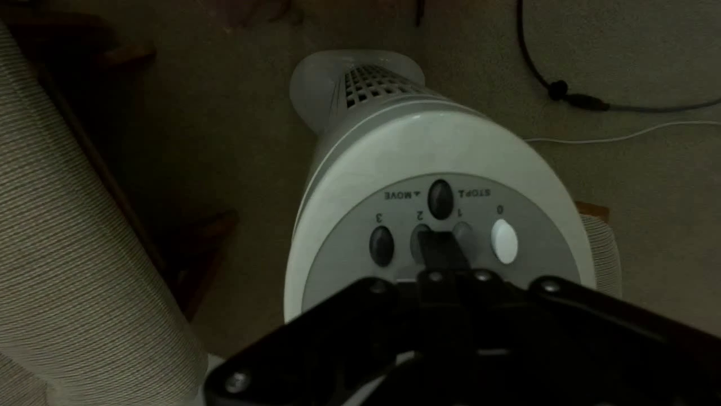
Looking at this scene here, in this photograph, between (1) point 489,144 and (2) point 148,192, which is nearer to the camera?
(1) point 489,144

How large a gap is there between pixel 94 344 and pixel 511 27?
87.4cm

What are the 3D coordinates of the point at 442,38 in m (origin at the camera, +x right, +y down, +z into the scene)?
(0.159, -0.336, 0.828)

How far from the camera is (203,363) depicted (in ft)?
1.92

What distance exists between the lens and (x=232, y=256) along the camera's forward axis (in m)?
1.01

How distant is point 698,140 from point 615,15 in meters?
0.36

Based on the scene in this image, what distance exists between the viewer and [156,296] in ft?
1.71

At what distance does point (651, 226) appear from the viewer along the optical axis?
40.25 inches

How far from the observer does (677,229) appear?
1.03 metres

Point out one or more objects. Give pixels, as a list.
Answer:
- cord (529, 56)

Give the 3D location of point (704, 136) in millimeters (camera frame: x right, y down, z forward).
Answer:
(774, -158, 939)

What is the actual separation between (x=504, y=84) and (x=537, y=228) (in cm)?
77.2

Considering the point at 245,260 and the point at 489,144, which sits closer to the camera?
the point at 489,144

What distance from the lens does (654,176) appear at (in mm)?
971

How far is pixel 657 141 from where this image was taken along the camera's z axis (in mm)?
939

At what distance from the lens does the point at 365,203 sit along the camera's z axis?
17.9 centimetres

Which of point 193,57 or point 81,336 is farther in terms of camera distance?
point 193,57

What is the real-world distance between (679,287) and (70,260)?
1330 millimetres
